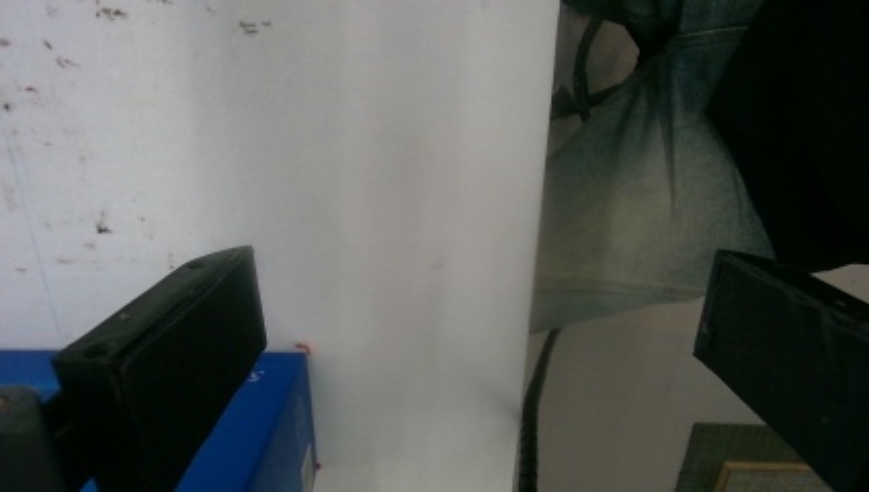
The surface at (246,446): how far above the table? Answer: 81 millimetres
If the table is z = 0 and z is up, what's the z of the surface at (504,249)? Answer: 0 millimetres
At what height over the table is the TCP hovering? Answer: 152 millimetres
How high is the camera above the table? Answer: 257 millimetres
